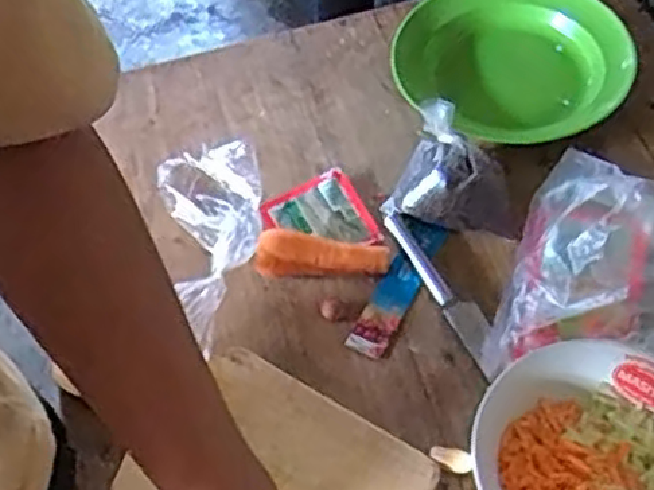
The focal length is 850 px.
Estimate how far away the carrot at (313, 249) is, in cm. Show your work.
Edges: (254, 253), (390, 257)
True size ≈ 10.7 cm
Size in the image = √((390 − 254)² + (257 − 253)²) = 136 px
Distance = focal length × true size / size in the image = 850 × 10.7 / 136 = 66.9 cm
